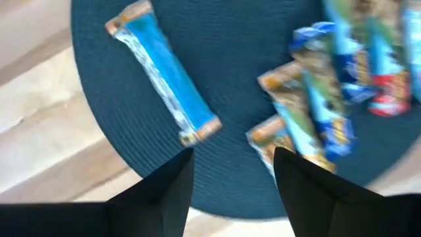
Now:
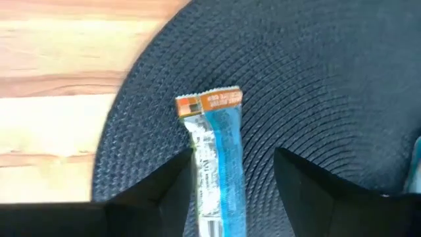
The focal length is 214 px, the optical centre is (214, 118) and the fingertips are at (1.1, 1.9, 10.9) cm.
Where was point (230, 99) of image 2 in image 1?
[141, 9]
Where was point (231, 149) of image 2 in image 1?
[152, 39]
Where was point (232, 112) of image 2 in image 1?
[146, 16]
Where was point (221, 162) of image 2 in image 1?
[150, 52]
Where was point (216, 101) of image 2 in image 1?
[131, 14]
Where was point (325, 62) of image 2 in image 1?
out of view
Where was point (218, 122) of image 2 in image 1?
[136, 27]
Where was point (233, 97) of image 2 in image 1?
[143, 6]
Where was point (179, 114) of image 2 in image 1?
[111, 33]
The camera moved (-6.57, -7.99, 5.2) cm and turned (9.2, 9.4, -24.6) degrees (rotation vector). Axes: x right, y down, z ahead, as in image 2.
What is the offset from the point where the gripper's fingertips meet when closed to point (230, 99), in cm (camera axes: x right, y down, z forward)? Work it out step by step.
Match in image 1: (141, 9)
Lens distortion: small
Corrected for the turn = (141, 9) rotated by (-9.2, -9.4, 24.6) degrees = (153, 18)
Shift in y = 18 - 99 = -81 px
Pixels from centre = 18 - 118 = -100 px
Depth = (focal length · move down - pixels from centre · move ahead) / shift = (214 · (-7.99) - (-100) · 5.2) / (-81) = (-1709.86 - (-520)) / (-81) = -1189.86 / (-81) = 14.7 cm
Right of the camera = (x - centre x) · depth / focal length = (230 - 214) · 14.7 / 214 = 1.1 cm
Down from the camera = (y - centre y) · depth / focal length = (99 - 118) · 14.7 / 214 = -1.3 cm
From the fingertips = (right, down, depth) - fingertips = (1.1, -1.3, 14.7) - (1.1, 1.9, 10.9) = (0.0, -3.2, 3.8) cm
Is that point where the fingertips would close? no
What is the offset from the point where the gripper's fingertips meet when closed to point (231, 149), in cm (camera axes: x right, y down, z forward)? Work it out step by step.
Match in image 1: (152, 39)
Lens distortion: small
Corrected for the turn = (152, 39) rotated by (-9.2, -9.4, 24.6) degrees = (150, 47)
Shift in y = 47 - 149 = -102 px
Pixels from centre = 47 - 118 = -71 px
Depth = (focal length · move down - pixels from centre · move ahead) / shift = (214 · (-7.99) - (-71) · 5.2) / (-102) = (-1709.86 - (-369.2)) / (-102) = -1340.66 / (-102) = 13.1 cm
Right of the camera = (x - centre x) · depth / focal length = (231 - 214) · 13.1 / 214 = 1.0 cm
Down from the camera = (y - centre y) · depth / focal length = (149 - 118) · 13.1 / 214 = 1.9 cm
From the fingertips = (right, down, depth) - fingertips = (1.0, 1.9, 13.1) - (1.1, 1.9, 10.9) = (-0.1, 0.0, 2.2) cm
Is that point where the fingertips would close? no
